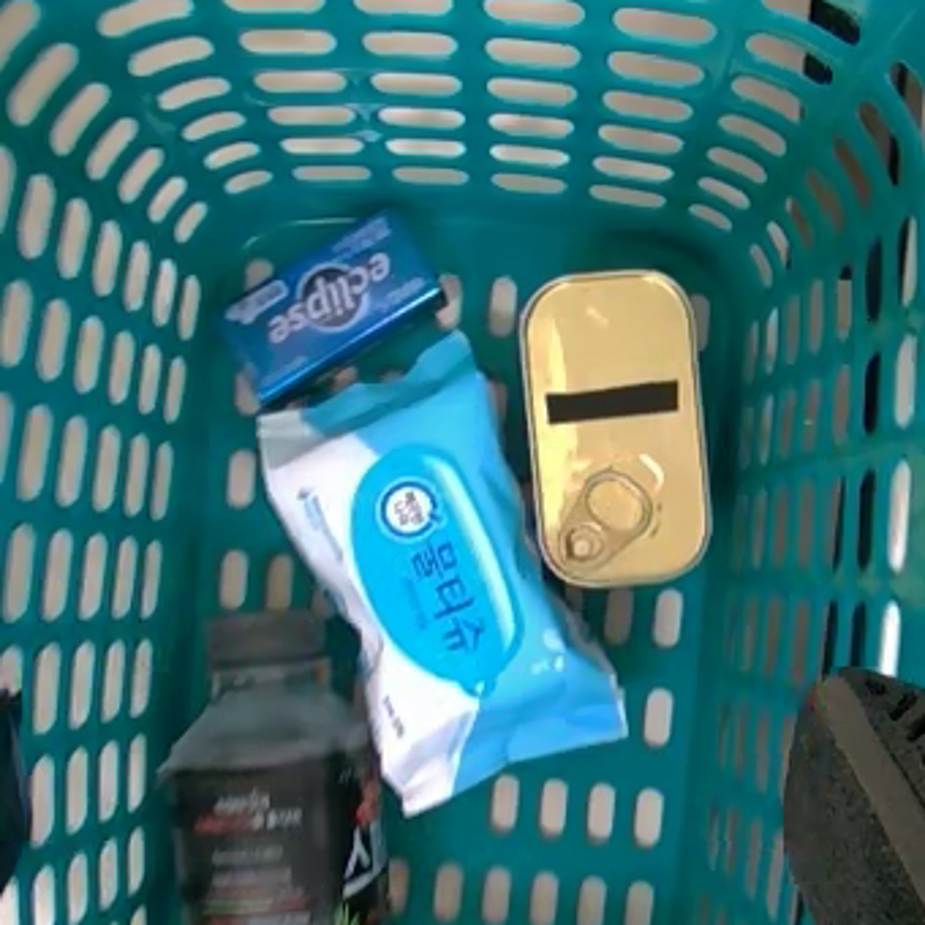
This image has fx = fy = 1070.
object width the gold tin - 56 mm
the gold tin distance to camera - 344 mm
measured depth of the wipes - 337 mm
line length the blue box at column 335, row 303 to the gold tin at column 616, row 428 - 109 mm
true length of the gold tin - 100 mm
